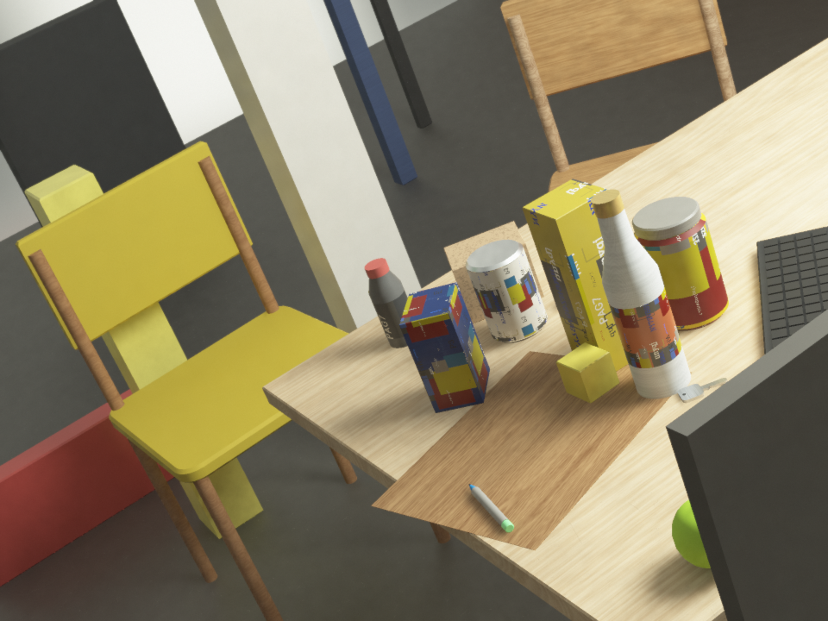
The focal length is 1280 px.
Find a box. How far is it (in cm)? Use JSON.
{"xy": [445, 348], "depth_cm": 145.5}
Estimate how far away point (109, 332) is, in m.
2.636
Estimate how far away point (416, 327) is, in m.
1.447
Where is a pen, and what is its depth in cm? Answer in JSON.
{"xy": [492, 509], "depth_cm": 128.6}
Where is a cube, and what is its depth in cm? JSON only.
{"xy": [587, 373], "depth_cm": 139.3}
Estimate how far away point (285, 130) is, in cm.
254.4
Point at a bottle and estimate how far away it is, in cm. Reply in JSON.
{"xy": [639, 304], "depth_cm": 131.5}
